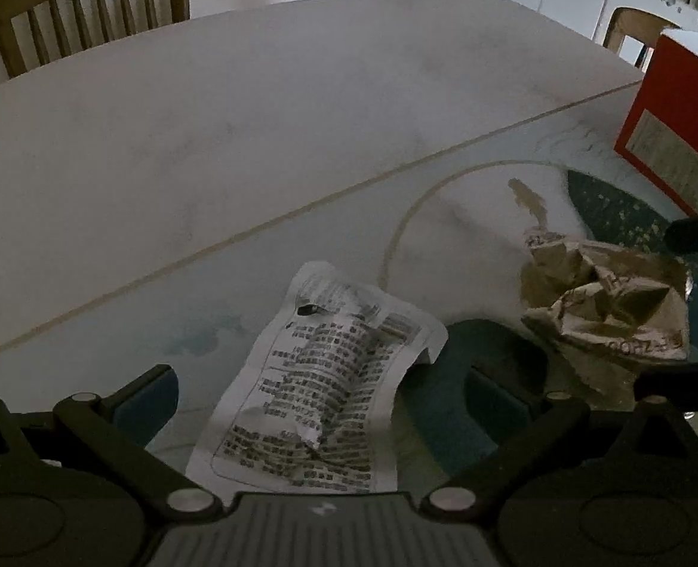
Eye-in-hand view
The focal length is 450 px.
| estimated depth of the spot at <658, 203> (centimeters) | 27.0 |
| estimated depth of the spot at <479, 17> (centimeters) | 46.1 |
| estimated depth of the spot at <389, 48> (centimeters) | 36.1 |
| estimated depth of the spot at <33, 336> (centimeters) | 16.4 |
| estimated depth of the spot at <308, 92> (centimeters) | 29.9 |
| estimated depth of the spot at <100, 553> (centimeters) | 4.3 |
